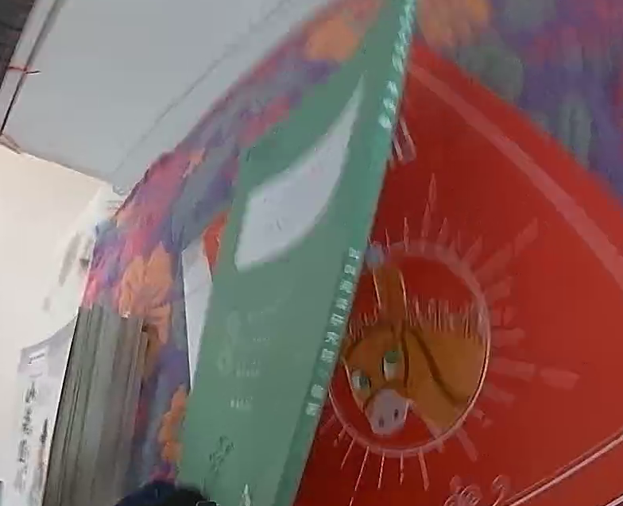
**Tell me how far into the scene the glossy red book at (x=528, y=370) sits, measured from the camera.**
12.7 cm

**What distance separates the glossy red book at (x=528, y=370) from the surface at (x=560, y=364)?**
1.0 cm

**Is the distance from the camera to the surface at (x=560, y=364) greater than the distance to the surface at (x=9, y=272)? Return a boolean.**
false

**Is the surface at (x=615, y=154) set back farther from the camera than the surface at (x=35, y=363)? Return a boolean.**
false

**From the camera's point of view, is the surface at (x=176, y=199) or the surface at (x=56, y=463) farther away?**
the surface at (x=176, y=199)

**how far away is the surface at (x=5, y=79) from the camera in this shot**
44.9 cm

